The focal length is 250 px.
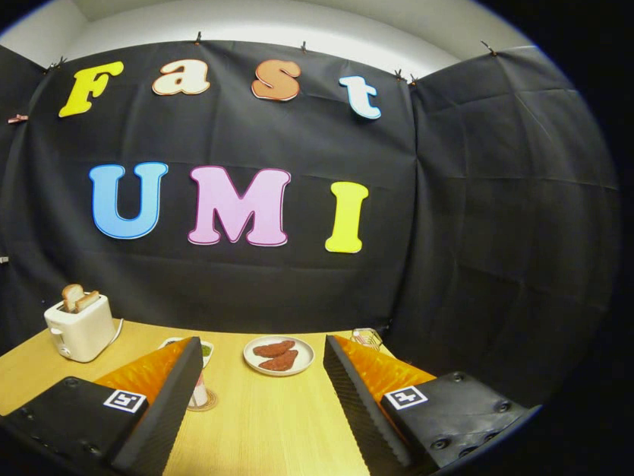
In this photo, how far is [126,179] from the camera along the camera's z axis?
0.659 metres

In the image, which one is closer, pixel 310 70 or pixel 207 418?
pixel 207 418

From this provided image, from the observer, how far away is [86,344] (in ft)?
1.177

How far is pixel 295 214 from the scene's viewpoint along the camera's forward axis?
870mm

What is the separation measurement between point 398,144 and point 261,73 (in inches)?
26.32

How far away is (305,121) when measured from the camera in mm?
854

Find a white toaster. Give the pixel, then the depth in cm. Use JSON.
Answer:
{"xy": [81, 328], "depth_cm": 35.3}

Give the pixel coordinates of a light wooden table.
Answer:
(267,441)

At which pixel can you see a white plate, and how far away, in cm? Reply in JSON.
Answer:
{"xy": [279, 355], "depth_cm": 62.1}

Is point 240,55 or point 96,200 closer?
point 96,200

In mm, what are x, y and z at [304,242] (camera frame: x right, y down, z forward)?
(-42, 17, 889)

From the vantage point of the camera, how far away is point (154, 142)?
26.72 inches

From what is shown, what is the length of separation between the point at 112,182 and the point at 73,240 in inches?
12.35

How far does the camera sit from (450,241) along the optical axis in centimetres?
90.1

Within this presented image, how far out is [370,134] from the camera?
3.114 ft

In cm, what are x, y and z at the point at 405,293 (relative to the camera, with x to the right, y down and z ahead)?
(40.9, 28.3, 105.9)

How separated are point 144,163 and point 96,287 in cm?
57.2

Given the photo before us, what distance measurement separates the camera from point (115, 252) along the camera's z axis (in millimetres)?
667

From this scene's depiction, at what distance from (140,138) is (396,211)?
3.457 feet

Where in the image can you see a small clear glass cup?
(366, 337)

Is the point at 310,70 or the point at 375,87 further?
the point at 375,87

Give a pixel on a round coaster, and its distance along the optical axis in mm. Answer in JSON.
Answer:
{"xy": [208, 405], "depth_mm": 350}
